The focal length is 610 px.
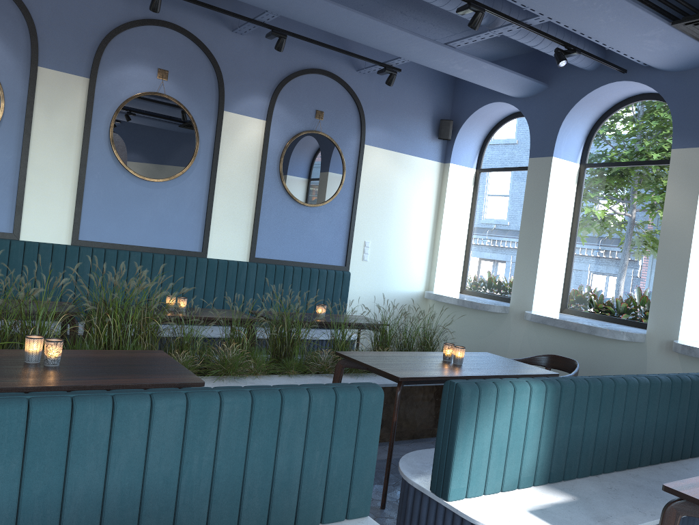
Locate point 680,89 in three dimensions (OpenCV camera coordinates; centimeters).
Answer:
(297, -154, 543)

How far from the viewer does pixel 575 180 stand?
6.78 metres

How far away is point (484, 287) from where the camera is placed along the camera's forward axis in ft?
25.8

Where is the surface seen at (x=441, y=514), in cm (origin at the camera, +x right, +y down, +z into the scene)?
(39, 108, 260)

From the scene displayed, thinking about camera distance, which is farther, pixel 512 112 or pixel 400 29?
pixel 512 112

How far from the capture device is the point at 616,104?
6479 millimetres

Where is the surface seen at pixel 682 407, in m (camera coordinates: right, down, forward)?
(1.94, 0.84, 3.52)

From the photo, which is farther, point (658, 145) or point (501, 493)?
point (658, 145)

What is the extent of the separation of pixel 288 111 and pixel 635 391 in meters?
4.69

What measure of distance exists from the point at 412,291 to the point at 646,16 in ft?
13.9

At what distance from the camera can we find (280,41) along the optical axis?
589cm

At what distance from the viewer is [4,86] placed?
5170 mm

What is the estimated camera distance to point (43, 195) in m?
5.41

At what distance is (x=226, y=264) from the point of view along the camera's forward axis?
250 inches

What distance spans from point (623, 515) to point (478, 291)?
211 inches

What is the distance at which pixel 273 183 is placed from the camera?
663 centimetres

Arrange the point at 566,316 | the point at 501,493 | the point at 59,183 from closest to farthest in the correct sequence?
the point at 501,493
the point at 59,183
the point at 566,316

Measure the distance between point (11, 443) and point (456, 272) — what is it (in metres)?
6.91

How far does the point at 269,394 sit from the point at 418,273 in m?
5.98

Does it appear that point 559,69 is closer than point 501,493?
No

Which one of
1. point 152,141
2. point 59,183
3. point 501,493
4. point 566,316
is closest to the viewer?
point 501,493

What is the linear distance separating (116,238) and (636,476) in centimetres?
475

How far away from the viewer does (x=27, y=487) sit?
1643mm
